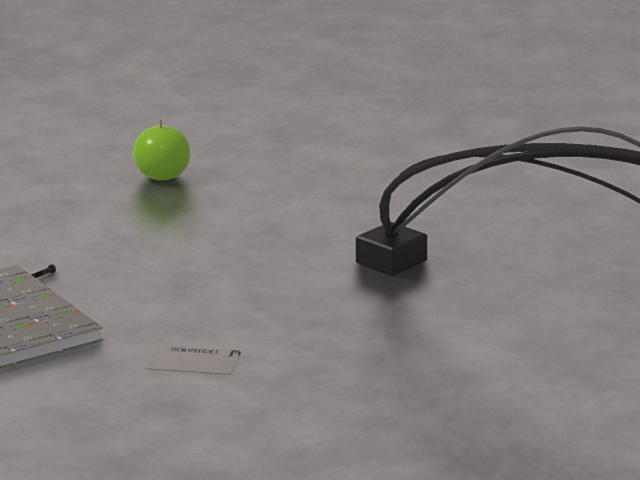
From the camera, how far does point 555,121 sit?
128.65 inches

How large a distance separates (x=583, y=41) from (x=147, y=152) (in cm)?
73.7

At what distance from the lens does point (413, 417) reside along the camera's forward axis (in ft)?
8.338

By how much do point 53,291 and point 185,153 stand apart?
35.7 cm

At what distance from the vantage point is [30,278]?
9.233 ft

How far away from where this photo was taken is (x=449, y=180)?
275.0cm

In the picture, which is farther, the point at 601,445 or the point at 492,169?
the point at 492,169

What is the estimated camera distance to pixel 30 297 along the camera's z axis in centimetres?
277.0

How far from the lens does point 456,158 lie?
106.27 inches

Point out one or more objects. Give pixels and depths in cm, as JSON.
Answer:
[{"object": "card", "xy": [193, 359], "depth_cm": 266.1}]

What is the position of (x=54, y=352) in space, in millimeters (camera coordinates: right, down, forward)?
(-264, 112, 2679)

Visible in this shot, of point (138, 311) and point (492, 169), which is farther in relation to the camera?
point (492, 169)

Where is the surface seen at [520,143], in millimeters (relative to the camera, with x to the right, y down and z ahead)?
(192, -92, 2572)

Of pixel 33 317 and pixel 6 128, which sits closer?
pixel 33 317

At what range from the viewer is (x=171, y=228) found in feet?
9.748

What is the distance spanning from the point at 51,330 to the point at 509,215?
578 mm

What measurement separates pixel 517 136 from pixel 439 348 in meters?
0.601

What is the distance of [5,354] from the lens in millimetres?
2650
